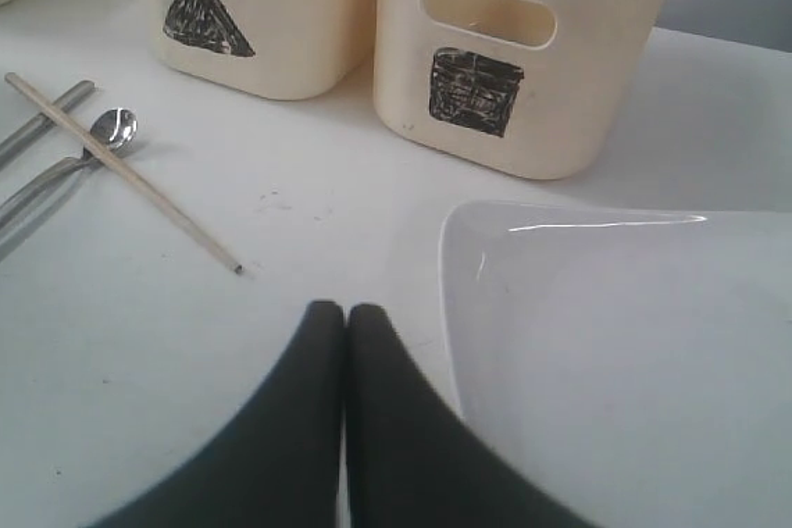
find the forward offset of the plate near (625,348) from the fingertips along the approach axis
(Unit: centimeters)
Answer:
Roughly 17.5 cm
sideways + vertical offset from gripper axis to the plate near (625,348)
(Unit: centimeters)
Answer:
13.6 cm right / 12.5 cm down
